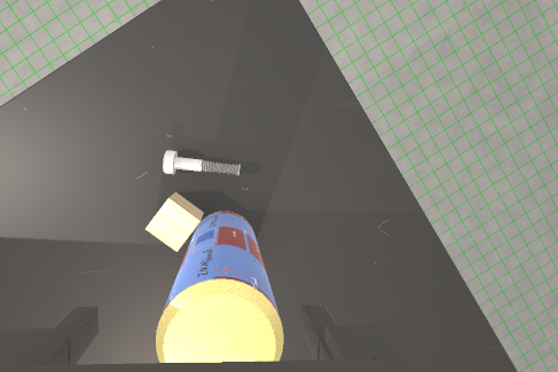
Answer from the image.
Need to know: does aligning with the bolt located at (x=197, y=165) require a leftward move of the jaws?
Yes.
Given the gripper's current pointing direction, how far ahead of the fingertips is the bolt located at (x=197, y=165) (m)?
The bolt located at (x=197, y=165) is 0.108 m ahead.
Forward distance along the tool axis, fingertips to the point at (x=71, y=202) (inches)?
About 4.9 in, forward only.
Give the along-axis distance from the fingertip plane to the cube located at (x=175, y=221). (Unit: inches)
Roughly 3.7 in.
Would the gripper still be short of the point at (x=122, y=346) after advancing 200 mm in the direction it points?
No.
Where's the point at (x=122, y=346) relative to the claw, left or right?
Left, no doubt.
